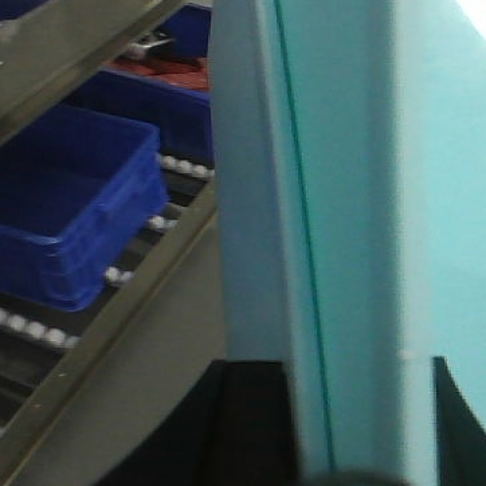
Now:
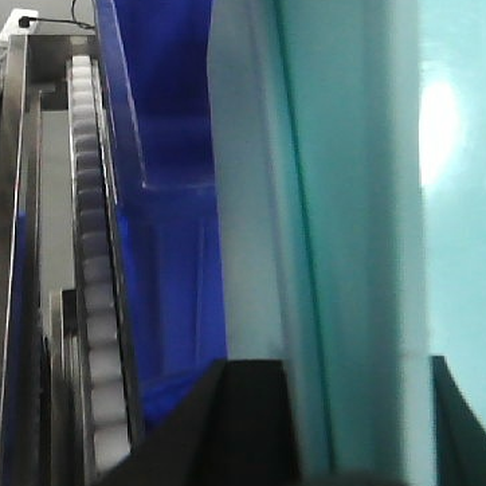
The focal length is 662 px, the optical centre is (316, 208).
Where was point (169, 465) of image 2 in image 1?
on the gripper
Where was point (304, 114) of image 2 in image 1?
[303, 109]
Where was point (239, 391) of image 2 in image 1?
on the gripper
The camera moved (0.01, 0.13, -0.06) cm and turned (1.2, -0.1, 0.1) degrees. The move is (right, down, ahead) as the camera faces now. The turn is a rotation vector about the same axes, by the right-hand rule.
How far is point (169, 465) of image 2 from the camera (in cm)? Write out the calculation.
Same point in image 1: it moves with the camera, so can't triangulate
Estimated depth ≈ 7.8 cm
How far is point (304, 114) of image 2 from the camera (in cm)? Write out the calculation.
Same point in image 1: (303, 109)
Lens distortion: small
With the camera's turn undone = (303, 109) rotated by (-1.2, 0.1, -0.1) degrees = (304, 123)
Shift in y = 123 − 114 = 9 px, too small to triangulate
Estimated depth ≈ 9.8 cm
